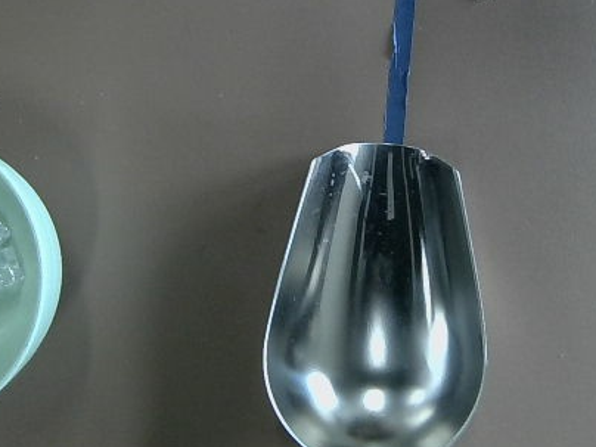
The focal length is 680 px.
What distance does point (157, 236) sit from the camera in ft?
1.180

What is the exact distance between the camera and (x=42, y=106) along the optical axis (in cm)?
36.6

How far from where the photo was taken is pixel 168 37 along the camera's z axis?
354 mm

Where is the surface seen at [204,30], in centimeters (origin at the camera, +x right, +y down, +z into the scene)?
(-4.9, -10.0, 35.2)

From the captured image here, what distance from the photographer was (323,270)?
0.314 metres

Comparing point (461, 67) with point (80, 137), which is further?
point (80, 137)

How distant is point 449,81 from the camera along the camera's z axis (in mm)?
334

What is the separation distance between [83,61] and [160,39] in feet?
0.141

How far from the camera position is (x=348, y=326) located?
1.015ft

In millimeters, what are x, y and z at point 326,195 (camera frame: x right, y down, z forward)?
(14, -13, 322)

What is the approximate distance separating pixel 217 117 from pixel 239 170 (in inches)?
1.18

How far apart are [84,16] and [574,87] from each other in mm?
254

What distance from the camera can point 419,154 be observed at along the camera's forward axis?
0.328 metres

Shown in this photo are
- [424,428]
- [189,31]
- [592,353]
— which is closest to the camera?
[424,428]

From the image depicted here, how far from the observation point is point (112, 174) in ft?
1.187

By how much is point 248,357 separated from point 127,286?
2.88 inches

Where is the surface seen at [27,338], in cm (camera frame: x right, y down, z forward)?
(-12.3, 5.2, 32.0)

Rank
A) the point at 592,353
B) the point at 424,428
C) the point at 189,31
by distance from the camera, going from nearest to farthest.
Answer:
1. the point at 424,428
2. the point at 592,353
3. the point at 189,31

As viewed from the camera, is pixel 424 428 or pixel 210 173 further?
pixel 210 173

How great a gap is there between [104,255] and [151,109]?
80mm

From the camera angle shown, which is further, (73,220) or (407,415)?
(73,220)

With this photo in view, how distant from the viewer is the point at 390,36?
1.108ft

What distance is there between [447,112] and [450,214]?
5.4cm
